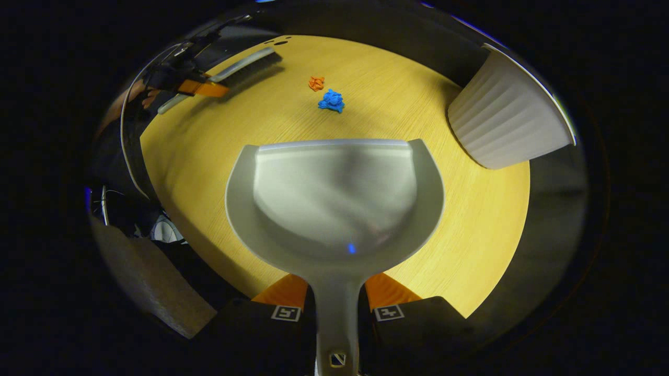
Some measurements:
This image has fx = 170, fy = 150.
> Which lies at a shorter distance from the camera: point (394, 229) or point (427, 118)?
point (394, 229)
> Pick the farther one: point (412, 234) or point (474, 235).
point (474, 235)
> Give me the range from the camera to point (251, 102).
256 millimetres
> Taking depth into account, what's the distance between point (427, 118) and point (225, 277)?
462 millimetres
